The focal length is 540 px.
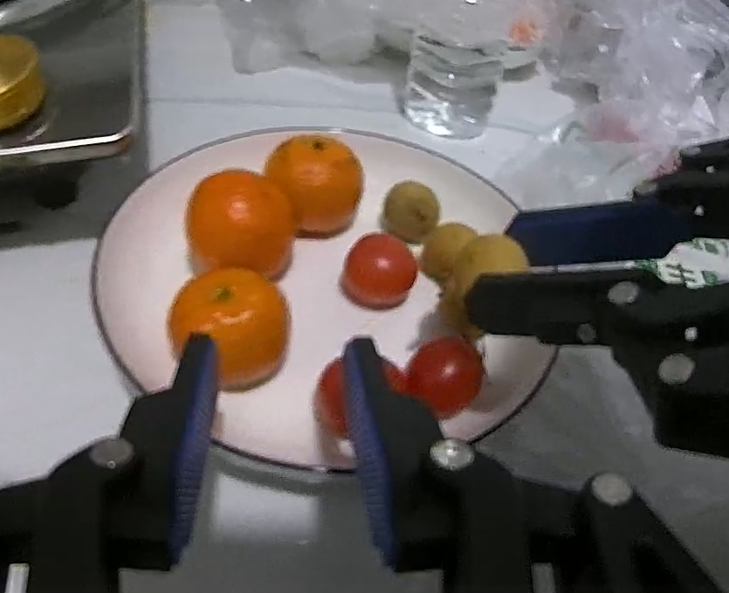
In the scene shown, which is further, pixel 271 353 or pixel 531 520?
pixel 271 353

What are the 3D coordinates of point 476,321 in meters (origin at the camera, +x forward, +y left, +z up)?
(0.150, -0.032, -0.008)

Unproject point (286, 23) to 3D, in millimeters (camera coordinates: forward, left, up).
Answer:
(360, 54, 203)

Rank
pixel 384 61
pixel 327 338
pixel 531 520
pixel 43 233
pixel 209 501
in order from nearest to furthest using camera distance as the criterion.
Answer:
1. pixel 531 520
2. pixel 209 501
3. pixel 327 338
4. pixel 43 233
5. pixel 384 61

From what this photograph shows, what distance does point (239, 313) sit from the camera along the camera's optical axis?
159mm

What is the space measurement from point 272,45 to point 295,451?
0.32 m

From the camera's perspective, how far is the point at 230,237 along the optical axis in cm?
18.4

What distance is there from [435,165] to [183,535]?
212 mm

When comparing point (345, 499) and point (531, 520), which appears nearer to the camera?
point (531, 520)

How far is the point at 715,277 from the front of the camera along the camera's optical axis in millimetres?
270

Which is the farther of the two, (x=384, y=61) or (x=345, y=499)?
(x=384, y=61)

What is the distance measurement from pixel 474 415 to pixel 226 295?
0.283 feet

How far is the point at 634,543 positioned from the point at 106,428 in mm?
161

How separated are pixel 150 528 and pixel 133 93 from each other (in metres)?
0.18

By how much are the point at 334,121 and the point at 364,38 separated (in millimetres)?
94

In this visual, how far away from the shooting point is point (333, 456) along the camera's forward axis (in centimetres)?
15.9

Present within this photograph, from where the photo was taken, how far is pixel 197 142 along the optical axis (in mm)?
295

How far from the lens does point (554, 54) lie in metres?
0.43

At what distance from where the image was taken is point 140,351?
15.8 centimetres

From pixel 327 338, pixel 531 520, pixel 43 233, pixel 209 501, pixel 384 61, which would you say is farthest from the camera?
pixel 384 61

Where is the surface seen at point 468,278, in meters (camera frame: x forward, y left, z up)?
(0.156, -0.031, 0.005)

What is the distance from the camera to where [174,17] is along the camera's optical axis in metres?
0.46

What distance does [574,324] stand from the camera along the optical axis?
0.404 ft
